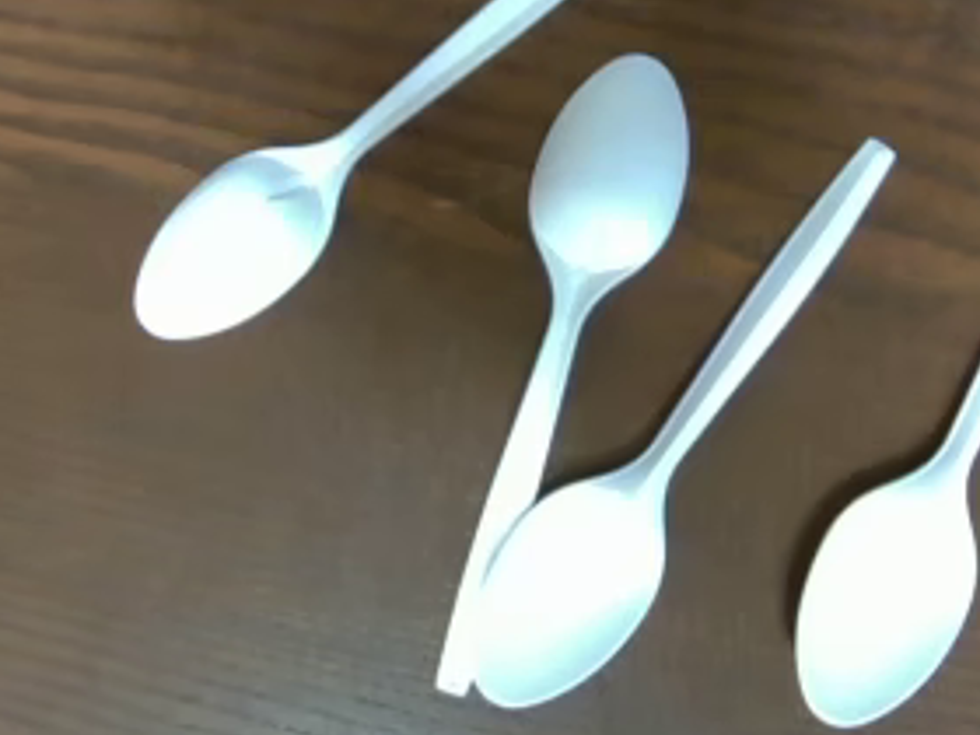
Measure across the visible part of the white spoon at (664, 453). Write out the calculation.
Actual size ~ 17.0 cm
Endpoints: (488, 699), (883, 147)
Apparent size = sqrt((883 - 488)**2 + (699 - 147)**2) = 679 px
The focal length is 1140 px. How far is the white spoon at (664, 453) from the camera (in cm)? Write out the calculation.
Distance from the camera = focal length * actual size / apparent size = 1140 * 17.0 / 679 = 28.5 cm
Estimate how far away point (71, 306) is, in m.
0.30
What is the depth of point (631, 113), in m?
0.29
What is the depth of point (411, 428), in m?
0.29
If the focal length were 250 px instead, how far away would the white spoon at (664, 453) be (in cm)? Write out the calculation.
Distance from the camera = focal length * actual size / apparent size = 250 * 17.0 / 679 = 6.3 cm
